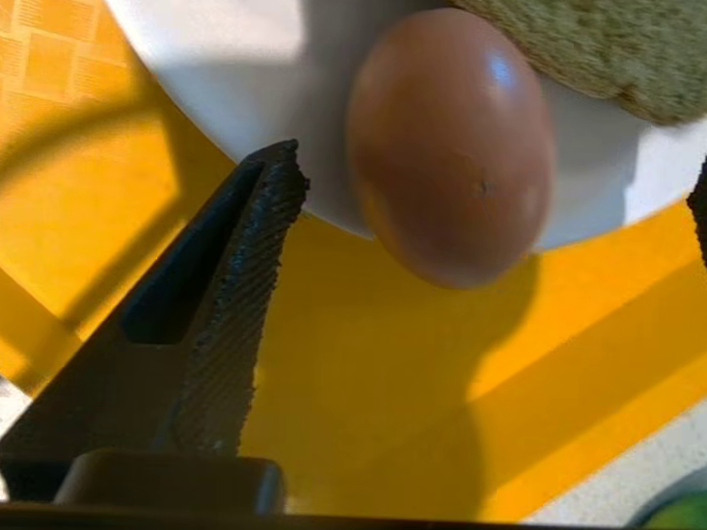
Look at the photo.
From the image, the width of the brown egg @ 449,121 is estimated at 4 cm.
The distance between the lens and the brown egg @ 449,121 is 11 cm.
